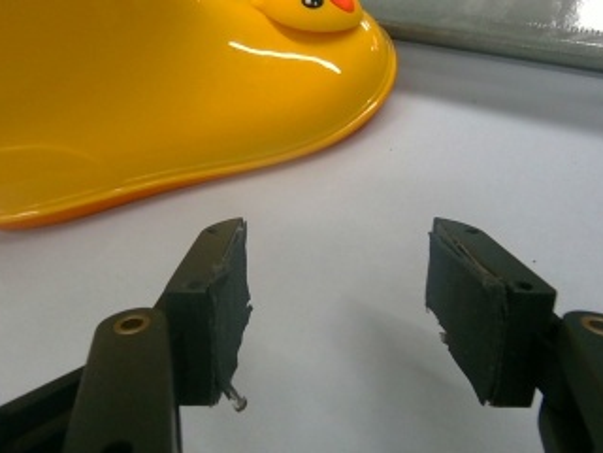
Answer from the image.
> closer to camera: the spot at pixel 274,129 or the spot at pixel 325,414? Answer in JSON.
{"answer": "spot at pixel 325,414"}
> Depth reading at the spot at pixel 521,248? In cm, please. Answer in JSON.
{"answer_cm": 14.0}
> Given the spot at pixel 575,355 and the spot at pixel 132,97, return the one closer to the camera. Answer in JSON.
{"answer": "spot at pixel 575,355"}
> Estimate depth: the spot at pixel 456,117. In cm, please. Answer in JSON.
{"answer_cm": 18.3}
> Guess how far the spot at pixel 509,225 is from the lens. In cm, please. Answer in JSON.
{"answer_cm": 14.6}
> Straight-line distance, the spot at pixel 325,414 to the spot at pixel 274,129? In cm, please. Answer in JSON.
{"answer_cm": 11.2}
